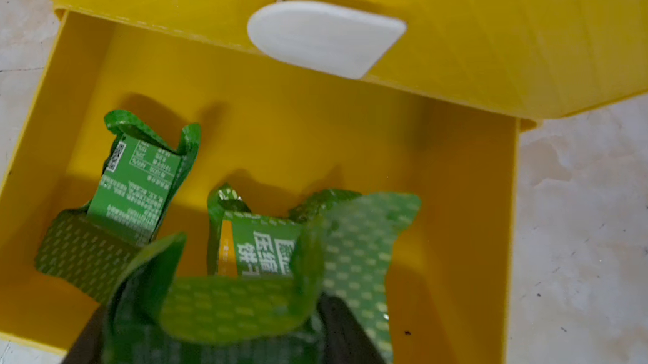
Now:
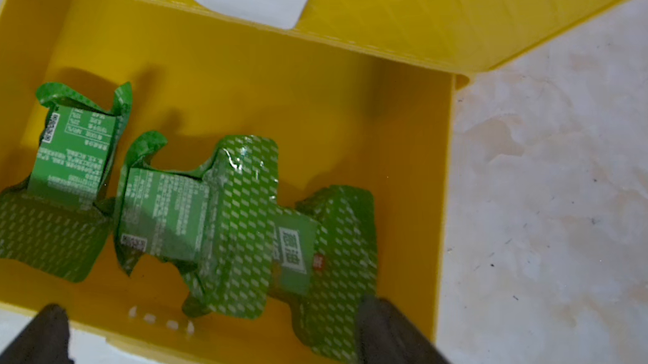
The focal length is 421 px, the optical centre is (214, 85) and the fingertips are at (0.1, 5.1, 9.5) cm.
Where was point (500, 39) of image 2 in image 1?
[580, 91]
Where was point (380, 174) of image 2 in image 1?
[428, 203]
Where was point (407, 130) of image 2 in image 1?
[463, 165]
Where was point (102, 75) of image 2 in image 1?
[165, 103]
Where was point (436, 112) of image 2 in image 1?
[499, 151]
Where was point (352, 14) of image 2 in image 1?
[421, 62]
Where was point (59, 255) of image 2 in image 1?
[108, 284]
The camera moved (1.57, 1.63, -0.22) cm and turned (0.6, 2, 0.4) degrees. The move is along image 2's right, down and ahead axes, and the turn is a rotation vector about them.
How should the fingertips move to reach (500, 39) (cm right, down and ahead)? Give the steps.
In image 1: (580, 91)
Lens distortion: small
With the camera's turn undone = (580, 91) rotated by (-0.6, -2, -0.4) degrees = (555, 93)
Shift in x = 555 - 500 = 55 px
Pixels from centre = 555 - 214 = 341 px
Depth = (focal length * move right - pixels from centre * move ahead) / shift = (421 * 1.57 - 341 * (-0.22)) / 55 = (660.97 - (-75.02)) / 55 = 735.99 / 55 = 13.4 cm
Right of the camera = (x - centre x) * depth / focal length = (500 - 214) * 13.4 / 421 = 9.1 cm
Down from the camera = (y - centre y) * depth / focal length = (39 - 85) * 13.4 / 421 = -1.5 cm
Offset = (right, down, depth) - fingertips = (9.1, -1.5, 13.4) - (0.1, 5.1, 9.5) = (9.0, -6.6, 3.9) cm
Would the fingertips close on that exact spot? no
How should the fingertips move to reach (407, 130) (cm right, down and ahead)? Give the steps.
In image 1: (463, 165)
Lens distortion: small
With the camera's turn undone = (463, 165) rotated by (-0.6, -2, -0.4) degrees = (445, 166)
Shift in x = 445 - 407 = 38 px
Pixels from centre = 445 - 214 = 231 px
Depth = (focal length * move right - pixels from centre * move ahead) / shift = (421 * 1.57 - 231 * (-0.22)) / 38 = (660.97 - (-50.82)) / 38 = 711.79 / 38 = 18.7 cm
Right of the camera = (x - centre x) * depth / focal length = (407 - 214) * 18.7 / 421 = 8.6 cm
Down from the camera = (y - centre y) * depth / focal length = (130 - 85) * 18.7 / 421 = 2.0 cm
Offset = (right, down, depth) - fingertips = (8.6, 2.0, 18.7) - (0.1, 5.1, 9.5) = (8.5, -3.1, 9.2) cm
Would the fingertips close on that exact spot? no
